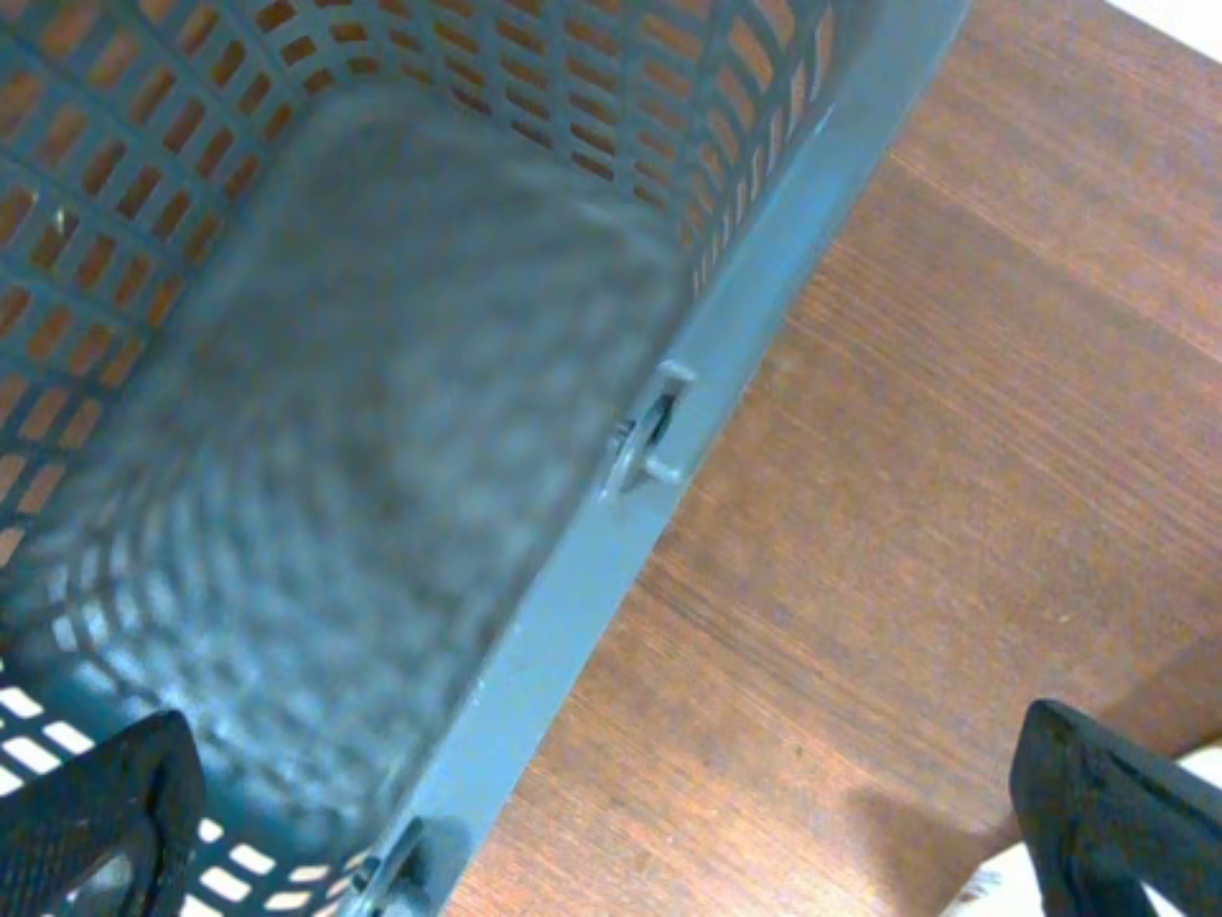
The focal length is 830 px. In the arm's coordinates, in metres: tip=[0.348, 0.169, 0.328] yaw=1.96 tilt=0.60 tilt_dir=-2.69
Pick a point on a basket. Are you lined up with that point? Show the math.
Basket: at (296, 281)
Where the gripper would land if lowered straight down: (642, 620)
Gap right in the image: about -0.178 m
Gap up in the image: about 0.171 m
Image right, in the arm's axes = (cos(yaw), sin(yaw)) = (cos(1.96), sin(1.96)) = (-0.379, 0.925)
Image up, in the arm's axes = (-sin(yaw), cos(yaw)) = (-0.925, -0.379)
Move = gap right * image right + gap up * image up = -0.178 * (-0.379, 0.925) + 0.171 * (-0.925, -0.379) = (-0.091, -0.229) m
New position = tip + move = (0.348, 0.169) + (-0.091, -0.229) = (0.257, -0.060) m
Length of the move = sqrt((-0.091)^2 + (-0.229)^2) = 0.246 m
Lined up (within 0.02 m)? 0.246 >= 0.02, so no
